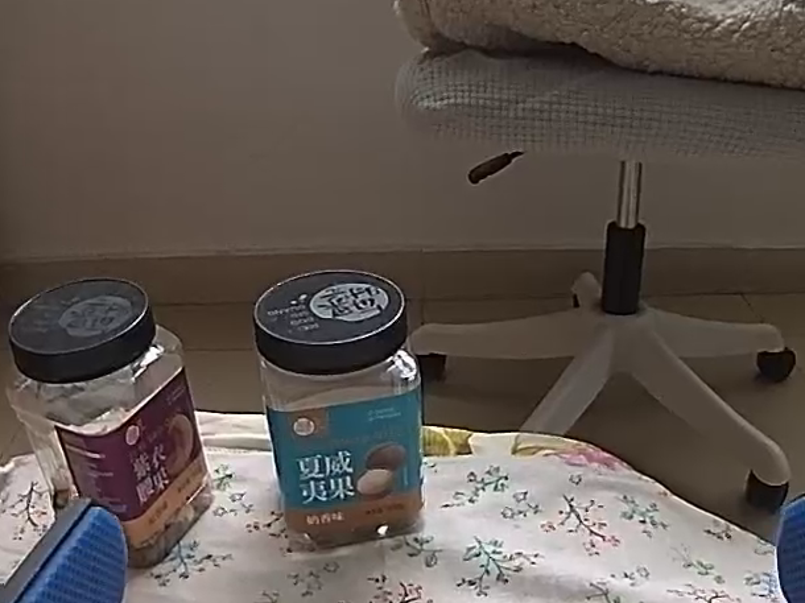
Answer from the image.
What's the grasp width for the teal-label jar at (x=339, y=430) in metres? Just the number. Answer: 0.092
I want to know how far the purple-label jar at (x=110, y=424) is from the camera. Answer in metres. Just the number. Answer: 0.444
I'd like the distance from the camera to the teal-label jar at (x=339, y=430). Answer in metres. Just the number. Answer: 0.474
